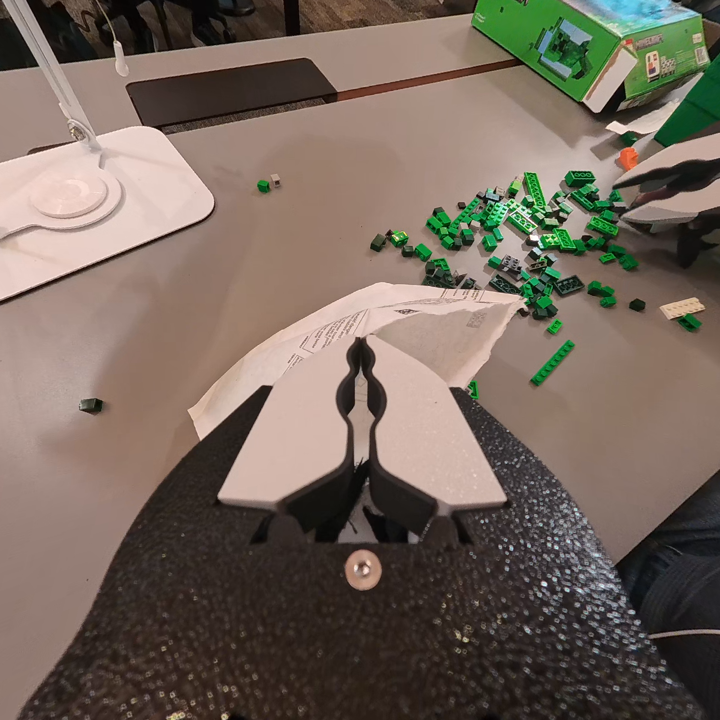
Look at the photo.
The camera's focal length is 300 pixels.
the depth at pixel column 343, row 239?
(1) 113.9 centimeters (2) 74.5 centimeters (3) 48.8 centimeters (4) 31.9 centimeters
(4) 31.9 centimeters
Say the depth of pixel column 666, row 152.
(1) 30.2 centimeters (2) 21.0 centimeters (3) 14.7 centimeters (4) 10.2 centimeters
(1) 30.2 centimeters
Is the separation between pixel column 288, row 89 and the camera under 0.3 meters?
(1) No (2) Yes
(1) No
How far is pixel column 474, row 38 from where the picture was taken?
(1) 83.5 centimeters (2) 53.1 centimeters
(2) 53.1 centimeters
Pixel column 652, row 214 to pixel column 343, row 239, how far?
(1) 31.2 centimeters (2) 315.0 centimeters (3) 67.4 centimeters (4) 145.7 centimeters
(1) 31.2 centimeters
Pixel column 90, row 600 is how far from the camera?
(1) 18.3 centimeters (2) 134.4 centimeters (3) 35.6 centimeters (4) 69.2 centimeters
(1) 18.3 centimeters
